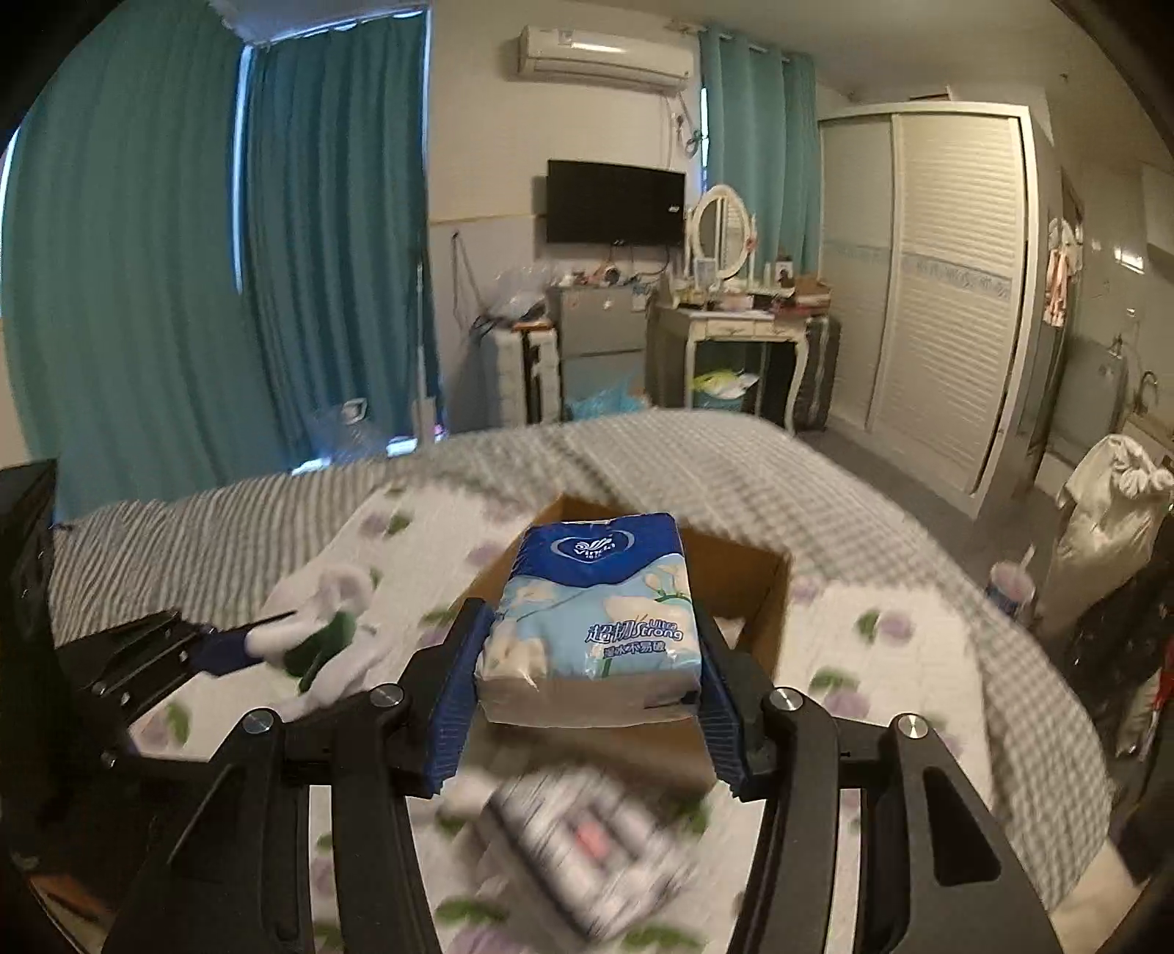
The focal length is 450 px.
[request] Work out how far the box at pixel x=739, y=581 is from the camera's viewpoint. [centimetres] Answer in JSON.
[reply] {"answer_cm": 39}
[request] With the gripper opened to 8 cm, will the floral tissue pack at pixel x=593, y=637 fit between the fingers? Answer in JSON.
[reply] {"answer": true}
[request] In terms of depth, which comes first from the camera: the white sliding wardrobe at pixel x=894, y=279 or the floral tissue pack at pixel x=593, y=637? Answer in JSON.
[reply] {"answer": "floral tissue pack"}
